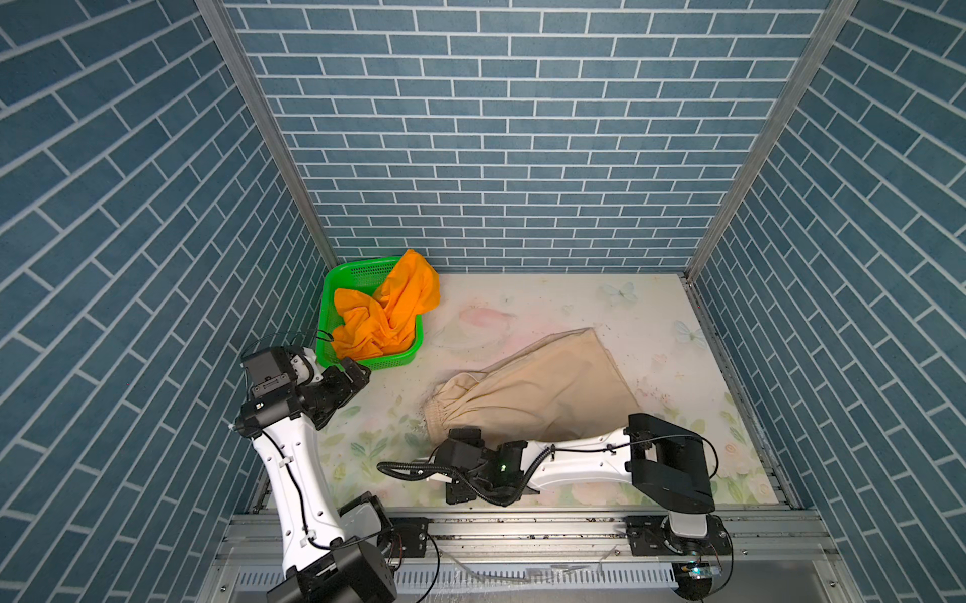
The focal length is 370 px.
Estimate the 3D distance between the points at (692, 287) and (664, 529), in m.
0.816
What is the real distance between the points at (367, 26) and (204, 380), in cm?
77.5
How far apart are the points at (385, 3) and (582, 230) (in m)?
0.733
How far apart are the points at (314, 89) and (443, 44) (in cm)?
31.9
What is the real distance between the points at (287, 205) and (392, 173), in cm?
30.0
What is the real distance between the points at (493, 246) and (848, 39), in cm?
91.4
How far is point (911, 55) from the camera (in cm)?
60.8
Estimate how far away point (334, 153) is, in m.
0.969
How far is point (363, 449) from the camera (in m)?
0.870
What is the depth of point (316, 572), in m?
0.407
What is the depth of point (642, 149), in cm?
95.7
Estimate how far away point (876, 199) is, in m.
0.665
